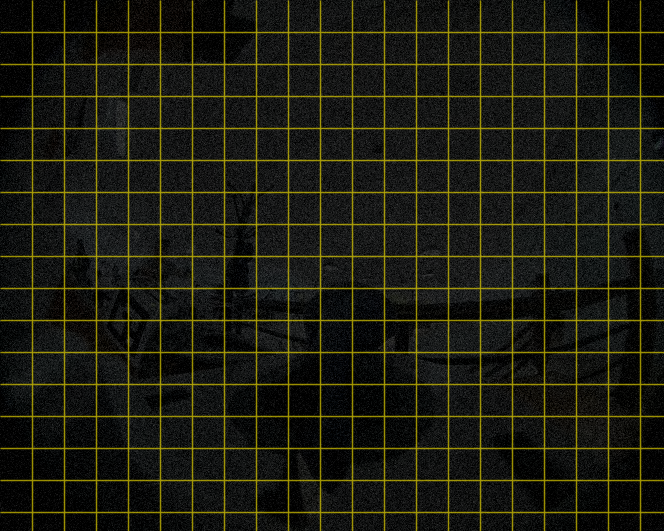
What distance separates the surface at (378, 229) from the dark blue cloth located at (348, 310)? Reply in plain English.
They're about 592 cm apart.
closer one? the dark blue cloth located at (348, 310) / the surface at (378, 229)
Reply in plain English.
The dark blue cloth located at (348, 310), it seems.
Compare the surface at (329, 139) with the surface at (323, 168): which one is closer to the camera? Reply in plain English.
The closer one is the surface at (329, 139).
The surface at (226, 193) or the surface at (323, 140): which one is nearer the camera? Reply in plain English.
The nearer one is the surface at (323, 140).
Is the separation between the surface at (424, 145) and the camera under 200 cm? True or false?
False
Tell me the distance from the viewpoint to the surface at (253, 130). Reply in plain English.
It's 238 cm away.
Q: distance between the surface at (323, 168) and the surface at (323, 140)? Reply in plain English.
My estimate is 74 cm.
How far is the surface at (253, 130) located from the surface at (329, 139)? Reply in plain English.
Somewhere around 158 cm.
